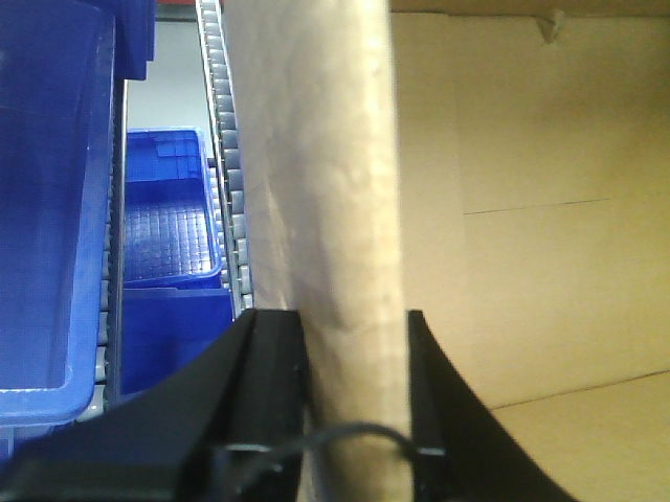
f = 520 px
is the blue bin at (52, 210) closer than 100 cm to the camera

Yes.

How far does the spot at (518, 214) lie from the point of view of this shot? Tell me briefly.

The depth of the spot at (518, 214) is 35.4 cm.

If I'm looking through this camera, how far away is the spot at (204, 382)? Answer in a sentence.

From the look of it, the spot at (204, 382) is 8.4 cm from the camera.

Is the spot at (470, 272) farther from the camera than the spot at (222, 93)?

No.

